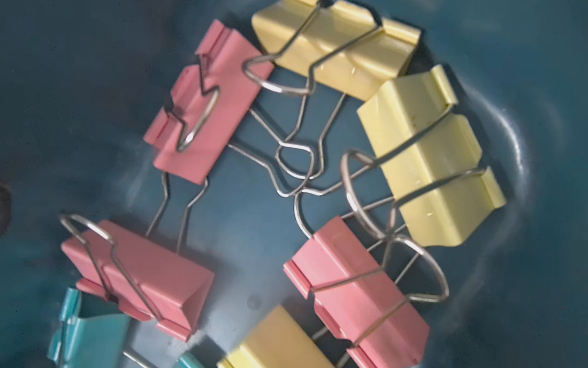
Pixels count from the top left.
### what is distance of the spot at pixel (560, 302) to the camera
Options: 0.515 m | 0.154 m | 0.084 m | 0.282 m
0.084 m

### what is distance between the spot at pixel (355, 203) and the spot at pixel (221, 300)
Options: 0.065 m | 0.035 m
0.065 m

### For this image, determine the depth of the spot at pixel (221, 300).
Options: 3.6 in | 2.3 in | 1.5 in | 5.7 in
5.7 in

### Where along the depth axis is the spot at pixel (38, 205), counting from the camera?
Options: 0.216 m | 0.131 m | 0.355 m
0.131 m

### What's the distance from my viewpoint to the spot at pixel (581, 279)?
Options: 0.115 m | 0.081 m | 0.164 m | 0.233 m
0.081 m

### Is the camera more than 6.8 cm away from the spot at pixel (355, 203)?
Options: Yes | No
Yes

